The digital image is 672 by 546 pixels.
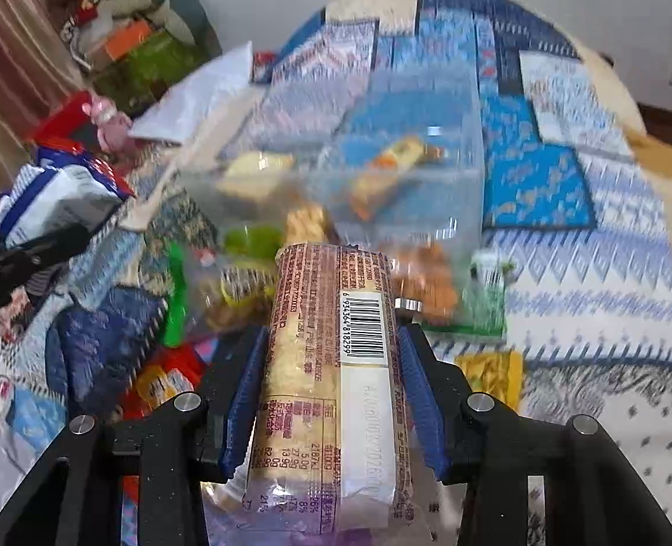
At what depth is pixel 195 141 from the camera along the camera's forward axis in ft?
1.642

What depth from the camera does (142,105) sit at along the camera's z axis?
4.459 feet

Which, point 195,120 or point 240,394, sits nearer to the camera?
point 240,394

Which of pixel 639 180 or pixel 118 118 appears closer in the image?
pixel 639 180

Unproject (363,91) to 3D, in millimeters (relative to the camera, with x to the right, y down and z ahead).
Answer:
(40, -258, 474)

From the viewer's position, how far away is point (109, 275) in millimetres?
416

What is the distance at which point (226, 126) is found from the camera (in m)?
0.502

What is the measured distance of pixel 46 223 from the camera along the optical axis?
0.153 metres

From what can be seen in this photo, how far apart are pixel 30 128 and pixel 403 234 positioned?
6.212 ft

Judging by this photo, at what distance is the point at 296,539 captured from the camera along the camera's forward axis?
0.074 metres

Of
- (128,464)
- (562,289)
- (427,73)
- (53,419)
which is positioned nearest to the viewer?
(128,464)

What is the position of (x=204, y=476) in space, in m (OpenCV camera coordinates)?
(-0.028, 0.045, 0.066)

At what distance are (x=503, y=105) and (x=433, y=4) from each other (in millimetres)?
297

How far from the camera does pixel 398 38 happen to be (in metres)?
0.479

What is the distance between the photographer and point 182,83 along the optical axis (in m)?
0.975

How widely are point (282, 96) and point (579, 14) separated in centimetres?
126.2

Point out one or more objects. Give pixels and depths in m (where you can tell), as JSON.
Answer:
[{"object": "dark blue bag", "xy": [105, 344], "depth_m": 0.313}, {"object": "green packet", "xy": [487, 291], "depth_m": 0.210}, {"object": "clear plastic box", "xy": [464, 133]}, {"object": "long cracker roll pack", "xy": [316, 303], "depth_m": 0.124}]

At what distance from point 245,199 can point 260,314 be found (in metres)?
0.103
